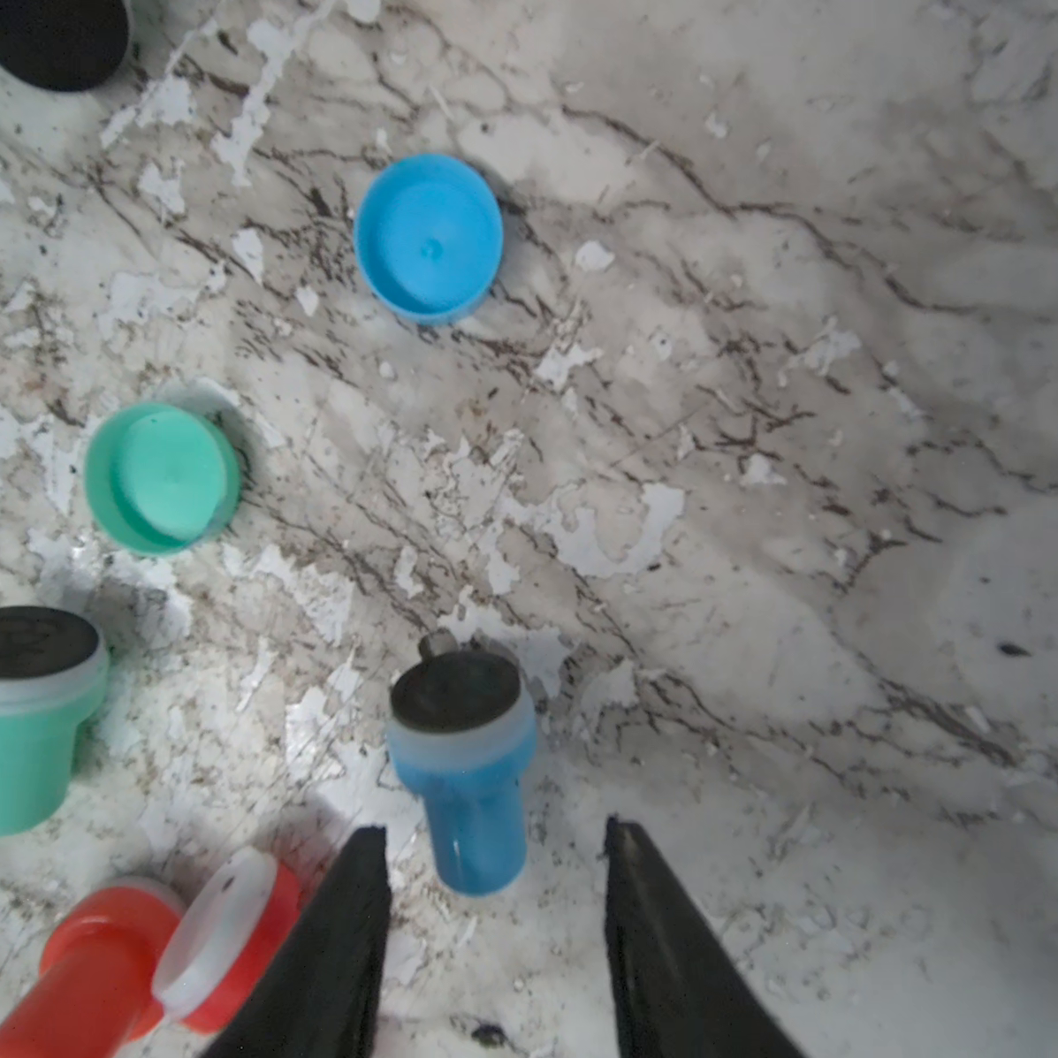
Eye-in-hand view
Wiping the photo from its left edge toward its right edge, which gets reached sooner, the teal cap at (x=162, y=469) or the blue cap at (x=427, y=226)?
the teal cap

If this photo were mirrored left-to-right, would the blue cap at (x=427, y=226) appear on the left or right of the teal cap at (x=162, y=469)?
left

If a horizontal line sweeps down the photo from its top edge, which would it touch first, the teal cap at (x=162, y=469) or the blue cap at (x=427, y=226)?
the blue cap

